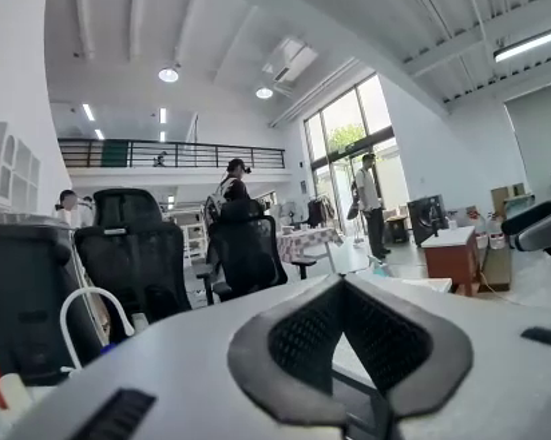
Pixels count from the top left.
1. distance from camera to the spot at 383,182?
4612mm
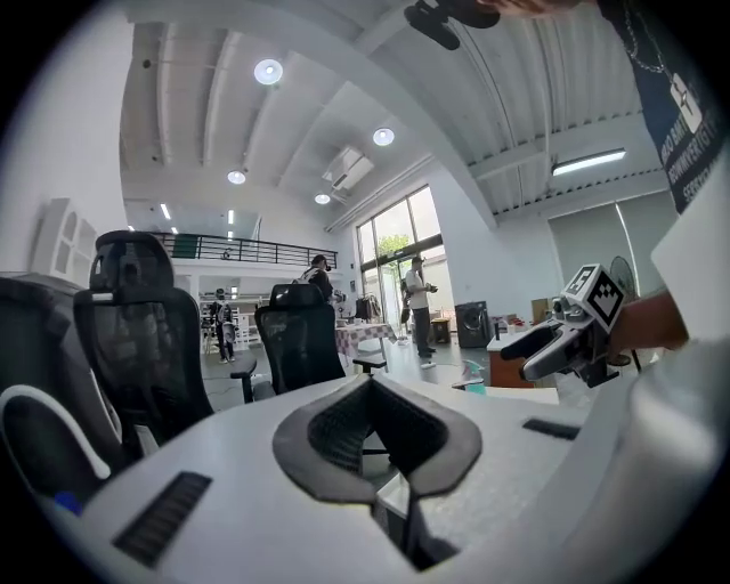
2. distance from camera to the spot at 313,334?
1061mm
